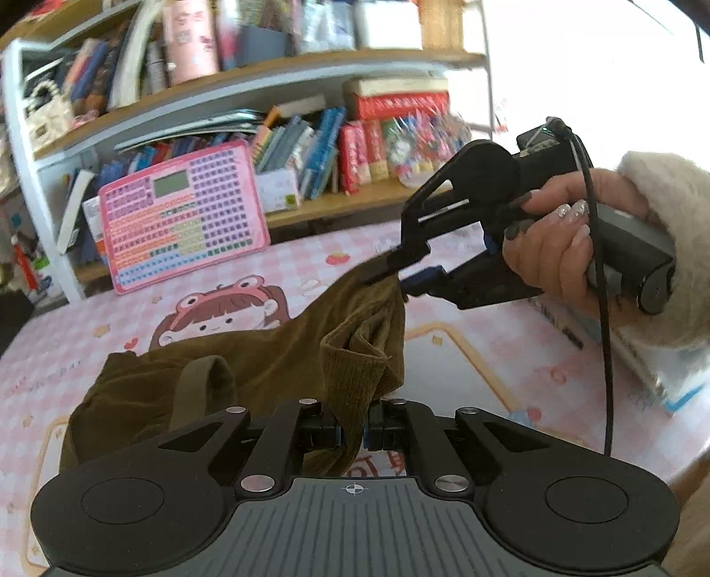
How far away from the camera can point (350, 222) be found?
2.086ft

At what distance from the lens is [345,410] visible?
4.58 inches

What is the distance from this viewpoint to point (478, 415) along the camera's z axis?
8.9cm

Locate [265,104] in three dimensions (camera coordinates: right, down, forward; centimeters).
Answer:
(-19.9, -44.1, 60.7)

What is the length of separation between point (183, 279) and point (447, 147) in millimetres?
555

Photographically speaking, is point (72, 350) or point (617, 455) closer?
point (617, 455)

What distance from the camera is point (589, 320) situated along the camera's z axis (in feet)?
1.002

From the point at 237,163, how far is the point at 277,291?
272 mm

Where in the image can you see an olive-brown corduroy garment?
(249, 355)

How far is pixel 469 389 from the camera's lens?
27.5 centimetres

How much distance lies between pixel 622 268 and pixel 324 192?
2.021ft

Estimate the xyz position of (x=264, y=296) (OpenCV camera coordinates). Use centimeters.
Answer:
(-12.4, -1.3, 43.6)

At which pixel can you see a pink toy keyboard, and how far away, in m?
[182,215], 0.514 m

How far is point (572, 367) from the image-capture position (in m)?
0.273

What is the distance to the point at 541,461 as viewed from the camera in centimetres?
6.1

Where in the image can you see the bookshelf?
[311,67]

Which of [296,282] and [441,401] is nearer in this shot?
[441,401]

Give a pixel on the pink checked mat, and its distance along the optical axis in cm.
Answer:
(80, 320), 45.0 cm

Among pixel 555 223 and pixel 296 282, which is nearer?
pixel 555 223

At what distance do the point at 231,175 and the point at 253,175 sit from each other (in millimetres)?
40

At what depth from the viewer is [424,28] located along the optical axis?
45.9 cm
